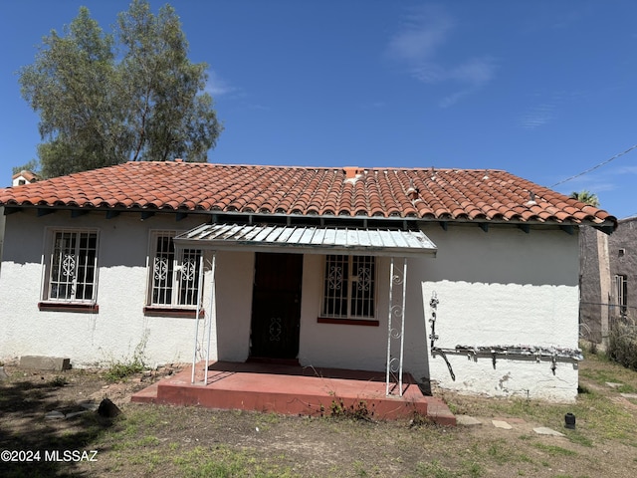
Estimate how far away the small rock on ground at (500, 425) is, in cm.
611.1
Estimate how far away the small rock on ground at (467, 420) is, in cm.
614.3
